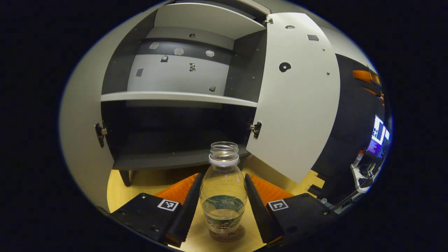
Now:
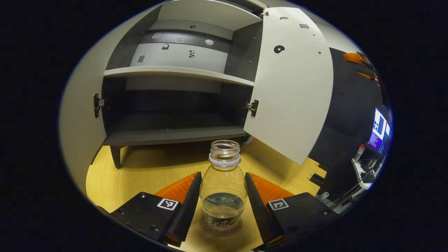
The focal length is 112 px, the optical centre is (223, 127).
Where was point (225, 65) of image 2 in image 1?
[226, 80]
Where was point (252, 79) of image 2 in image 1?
[255, 100]
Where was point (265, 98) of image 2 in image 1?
[268, 118]
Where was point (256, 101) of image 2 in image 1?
[259, 123]
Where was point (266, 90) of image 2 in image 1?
[269, 111]
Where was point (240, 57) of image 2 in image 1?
[242, 70]
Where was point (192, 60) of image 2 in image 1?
[193, 74]
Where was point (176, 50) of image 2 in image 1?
[175, 63]
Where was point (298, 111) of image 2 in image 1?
[300, 137]
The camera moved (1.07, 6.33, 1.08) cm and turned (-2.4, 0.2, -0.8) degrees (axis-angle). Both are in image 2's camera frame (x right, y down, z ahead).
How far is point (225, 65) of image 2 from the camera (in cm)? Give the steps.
Same point in image 1: (226, 80)
Lens distortion: too large to triangulate
Estimated depth ≈ 50.8 cm
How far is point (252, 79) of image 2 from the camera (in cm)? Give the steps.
Same point in image 1: (255, 100)
Lens distortion: too large to triangulate
Estimated depth ≈ 35.4 cm
